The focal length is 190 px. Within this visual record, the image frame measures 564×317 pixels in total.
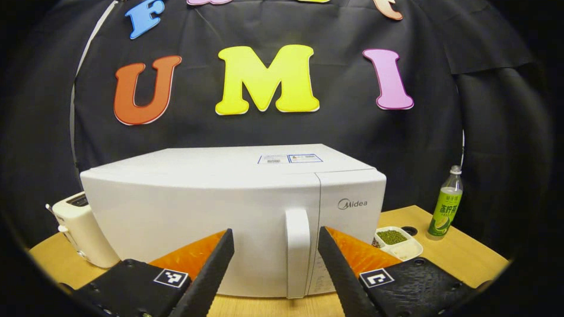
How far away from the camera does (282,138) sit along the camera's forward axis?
1.889 ft

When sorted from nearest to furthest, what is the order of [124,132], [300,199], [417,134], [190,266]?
[190,266] < [300,199] < [124,132] < [417,134]

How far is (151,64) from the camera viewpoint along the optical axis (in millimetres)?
489

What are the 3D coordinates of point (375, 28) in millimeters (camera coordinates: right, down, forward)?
(382, -594, 521)

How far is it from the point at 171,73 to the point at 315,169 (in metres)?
0.623

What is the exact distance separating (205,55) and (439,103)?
933 mm

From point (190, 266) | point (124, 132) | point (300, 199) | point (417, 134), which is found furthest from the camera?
point (417, 134)

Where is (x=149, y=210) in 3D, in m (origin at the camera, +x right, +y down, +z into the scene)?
(-0.136, 0.063, 0.155)

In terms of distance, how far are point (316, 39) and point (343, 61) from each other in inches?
5.05

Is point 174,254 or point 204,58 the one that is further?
point 204,58

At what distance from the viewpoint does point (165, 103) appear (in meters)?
0.519

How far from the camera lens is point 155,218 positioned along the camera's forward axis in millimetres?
157

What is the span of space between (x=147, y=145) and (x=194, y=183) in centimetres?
53.1

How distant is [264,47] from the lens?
53.2 centimetres

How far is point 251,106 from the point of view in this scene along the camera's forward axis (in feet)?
1.825

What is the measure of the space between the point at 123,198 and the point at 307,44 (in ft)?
2.238

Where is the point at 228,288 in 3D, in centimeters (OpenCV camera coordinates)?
(-6.5, 18.5, 17.7)

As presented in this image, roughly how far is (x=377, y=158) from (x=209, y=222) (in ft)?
1.915

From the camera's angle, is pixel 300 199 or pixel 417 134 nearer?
pixel 300 199

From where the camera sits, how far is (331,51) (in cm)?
54.4

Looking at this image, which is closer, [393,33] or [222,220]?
[222,220]

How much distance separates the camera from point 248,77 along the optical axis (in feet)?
1.779

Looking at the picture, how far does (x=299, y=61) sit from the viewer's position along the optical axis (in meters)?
0.544
